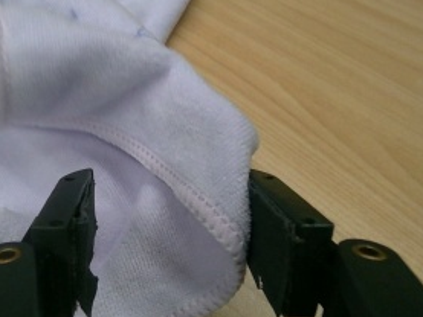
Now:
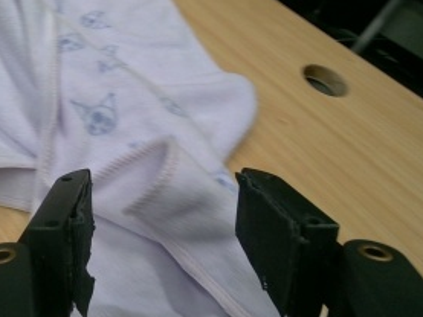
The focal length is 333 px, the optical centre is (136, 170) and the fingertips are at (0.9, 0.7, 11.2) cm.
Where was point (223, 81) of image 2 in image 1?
out of view
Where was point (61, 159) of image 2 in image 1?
out of view
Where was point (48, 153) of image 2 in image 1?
out of view
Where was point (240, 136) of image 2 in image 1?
[181, 6]
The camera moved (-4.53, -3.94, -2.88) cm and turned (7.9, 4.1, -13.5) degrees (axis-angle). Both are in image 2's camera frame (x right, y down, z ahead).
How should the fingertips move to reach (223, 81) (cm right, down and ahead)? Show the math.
In image 1: out of view, so can't triangulate
Depth by eye ~ 27.0 cm
Right of the camera = (x - centre x) * depth / focal length = (223 - 136) * 27.0 / 333 = 7.1 cm
Down from the camera = (y - centre y) * depth / focal length = (81 - 170) * 27.0 / 333 = -7.2 cm
From the fingertips = (right, down, depth) - fingertips = (7.1, -7.2, 27.0) - (0.9, 0.7, 11.2) = (6.2, -7.9, 15.8) cm
Would closing now pinch that exact spot? no
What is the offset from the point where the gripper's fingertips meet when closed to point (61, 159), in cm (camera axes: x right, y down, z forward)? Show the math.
In image 1: out of view, so can't triangulate
Depth by eye ~ 18.9 cm
Right of the camera = (x - centre x) * depth / focal length = (61 - 136) * 18.9 / 333 = -4.3 cm
Down from the camera = (y - centre y) * depth / focal length = (159 - 170) * 18.9 / 333 = -0.6 cm
From the fingertips = (right, down, depth) - fingertips = (-4.3, -0.6, 18.9) - (0.9, 0.7, 11.2) = (-5.2, -1.3, 7.7) cm
Would closing now pinch that exact spot? no
